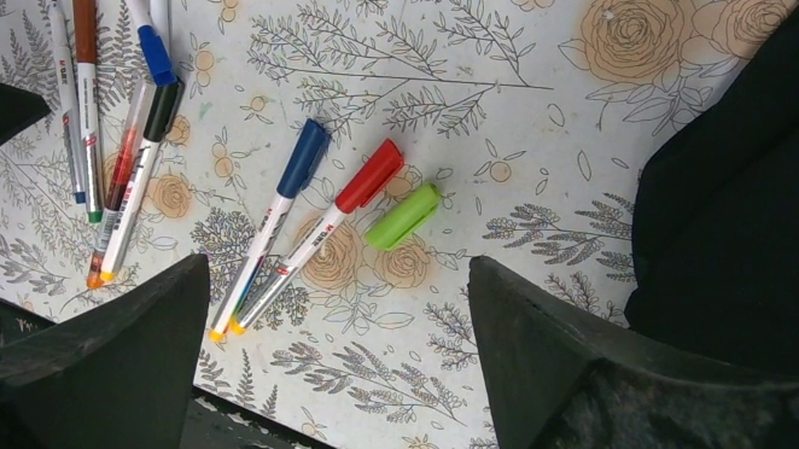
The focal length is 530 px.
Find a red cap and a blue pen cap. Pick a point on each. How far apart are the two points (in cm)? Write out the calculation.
Red cap: pixel (384, 163), depth ≈ 24.8 cm
Blue pen cap: pixel (313, 141), depth ≈ 26.2 cm
Offset in the image plane ≈ 3.6 cm
Depth offset = 26.2 - 24.8 = 1.4 cm
Straight-line distance = √(offset in the image plane² + depth offset²) = √(3.6² + 1.4²) = 3.9 cm
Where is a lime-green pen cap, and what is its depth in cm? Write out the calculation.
Position in the image: (417, 208)
Edge pixels: (373, 245), (437, 190)
Size in the image = √((437 - 373)² + (245 - 190)²) = 84 px
Real size ≈ 4.1 cm
Distance = focal length × real size / size in the image = 530 × 4.1 / 84 = 25.9 cm
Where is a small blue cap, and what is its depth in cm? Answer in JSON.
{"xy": [157, 57], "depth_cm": 28.1}
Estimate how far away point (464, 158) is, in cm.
24.3
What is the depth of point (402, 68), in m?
0.249
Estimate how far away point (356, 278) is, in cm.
27.2
